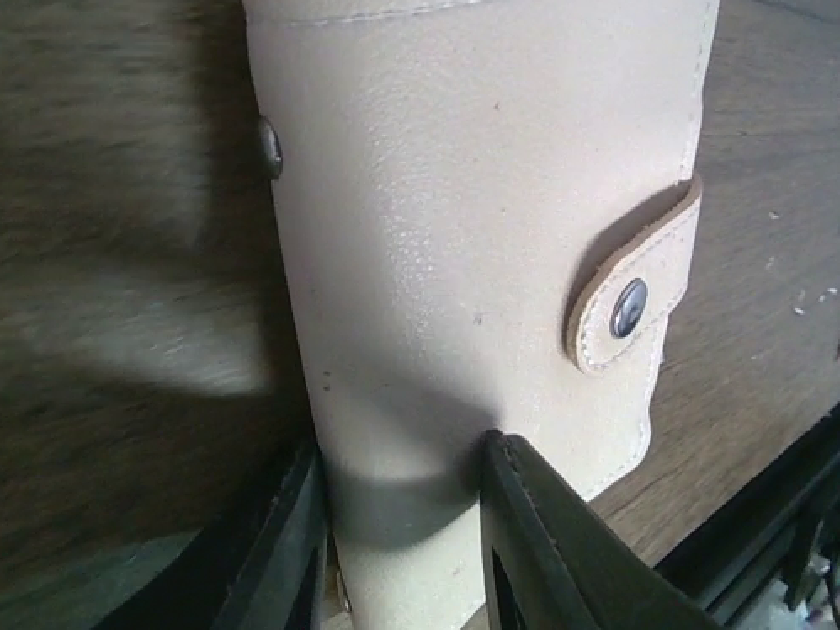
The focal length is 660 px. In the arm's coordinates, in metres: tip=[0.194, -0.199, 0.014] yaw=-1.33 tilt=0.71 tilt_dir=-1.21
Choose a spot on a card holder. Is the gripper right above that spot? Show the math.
Card holder: at (483, 110)
Spot straight below the gripper: (403, 475)
Gap right in the image ≈ 0.004 m
Gap up in the image ≈ 0.053 m
Image right, in the arm's axes = (cos(yaw), sin(yaw)) = (cos(-1.33), sin(-1.33)) = (0.238, -0.971)
Image up, in the arm's axes = (-sin(yaw), cos(yaw)) = (0.971, 0.238)
Move = gap right * image right + gap up * image up = 0.004 * (0.238, -0.971) + 0.053 * (0.971, 0.238) = (0.052, 0.009) m
New position = tip + move = (0.194, -0.199) + (0.052, 0.009) = (0.246, -0.190) m
Length of the move = sqrt(0.052^2 + 0.009^2) = 0.053 m
Lined up (within 0.02 m)? 0.053 >= 0.02, so no
